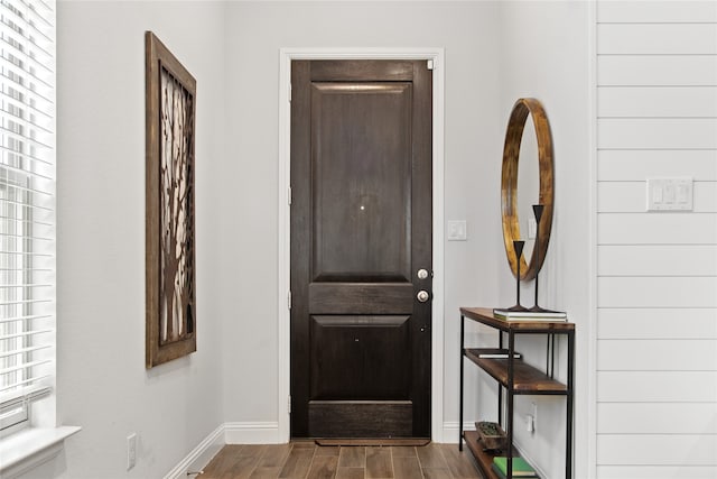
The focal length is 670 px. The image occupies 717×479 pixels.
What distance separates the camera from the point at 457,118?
13.0 ft

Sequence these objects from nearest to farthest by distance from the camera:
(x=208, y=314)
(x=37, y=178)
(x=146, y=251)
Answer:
1. (x=37, y=178)
2. (x=146, y=251)
3. (x=208, y=314)

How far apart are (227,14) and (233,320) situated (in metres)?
1.81

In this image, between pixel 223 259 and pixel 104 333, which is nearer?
pixel 104 333

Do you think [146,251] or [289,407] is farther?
[289,407]

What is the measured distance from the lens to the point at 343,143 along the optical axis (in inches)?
157

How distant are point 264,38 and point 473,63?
4.07 ft

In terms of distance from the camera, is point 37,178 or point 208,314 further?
point 208,314

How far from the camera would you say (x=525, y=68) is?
3375mm

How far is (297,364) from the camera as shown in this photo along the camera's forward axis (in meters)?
3.95

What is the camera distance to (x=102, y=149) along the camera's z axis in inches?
88.4

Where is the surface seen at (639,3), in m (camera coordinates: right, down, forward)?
(1.00, -0.84, 2.40)

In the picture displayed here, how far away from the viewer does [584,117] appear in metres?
2.47

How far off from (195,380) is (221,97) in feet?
5.31

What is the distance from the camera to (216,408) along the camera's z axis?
3.77 m

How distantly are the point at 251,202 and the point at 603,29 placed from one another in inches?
87.4

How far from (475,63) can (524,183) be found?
967 millimetres

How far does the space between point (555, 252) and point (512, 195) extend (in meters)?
0.75

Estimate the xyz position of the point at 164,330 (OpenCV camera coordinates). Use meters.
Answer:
(-0.81, 0.38, 2.81)

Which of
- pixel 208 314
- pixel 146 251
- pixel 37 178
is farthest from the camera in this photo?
pixel 208 314

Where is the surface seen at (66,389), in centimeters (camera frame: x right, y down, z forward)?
(-86, 44, 198)

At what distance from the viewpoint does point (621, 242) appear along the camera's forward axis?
2406 mm

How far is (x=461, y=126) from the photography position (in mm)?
3967
